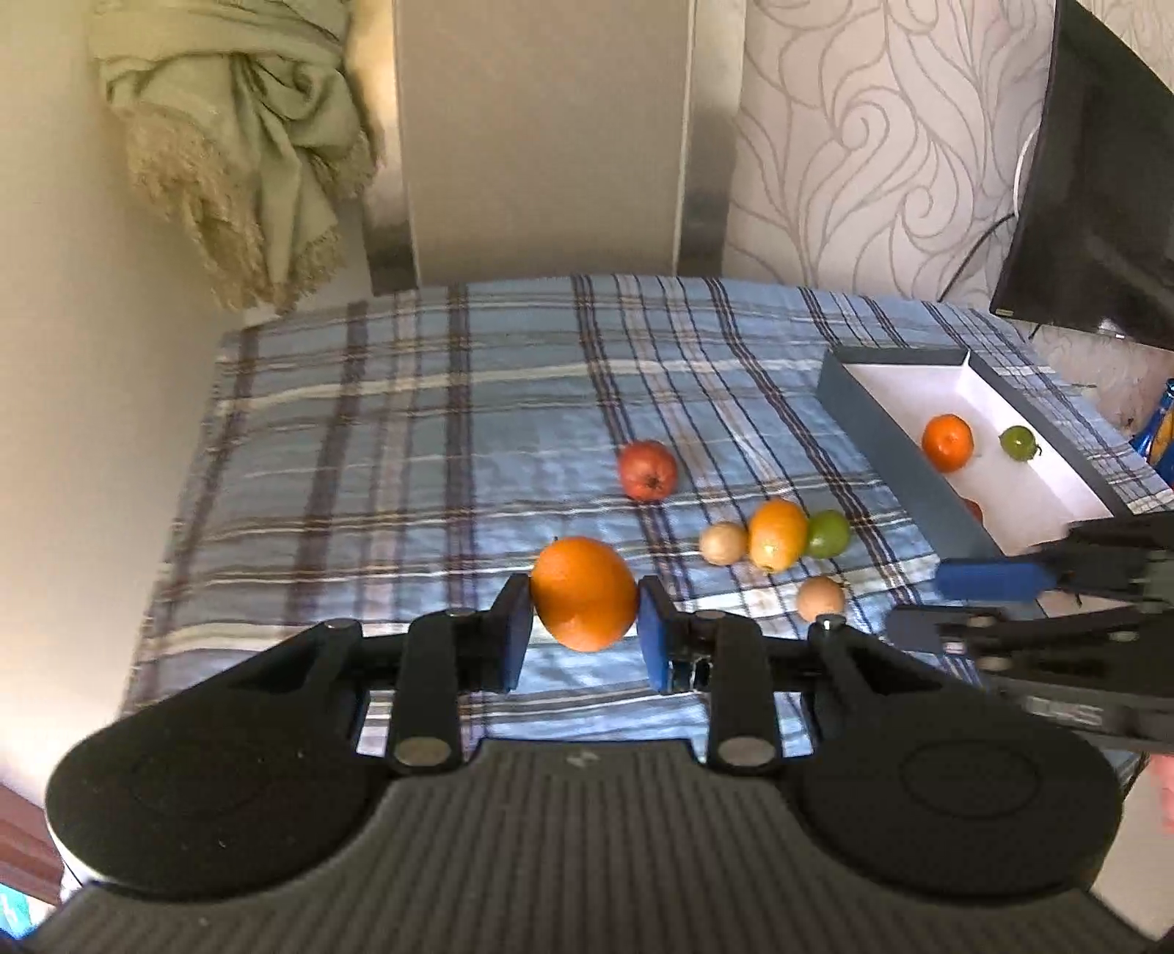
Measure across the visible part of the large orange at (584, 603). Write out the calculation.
Real size ≈ 3.1 cm
Endpoints: (584, 537), (584, 652)
Size in the image = 652 − 537 = 115 px
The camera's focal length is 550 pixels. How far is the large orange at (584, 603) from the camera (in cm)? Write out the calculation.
Distance = focal length × real size / size in the image = 550 × 3.1 / 115 = 14.8 cm
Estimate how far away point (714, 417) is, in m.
0.377
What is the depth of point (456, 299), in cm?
43.6
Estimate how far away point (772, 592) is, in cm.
26.5
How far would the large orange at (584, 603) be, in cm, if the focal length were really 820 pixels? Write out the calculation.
Distance = focal length × real size / size in the image = 820 × 3.1 / 115 = 22.1 cm
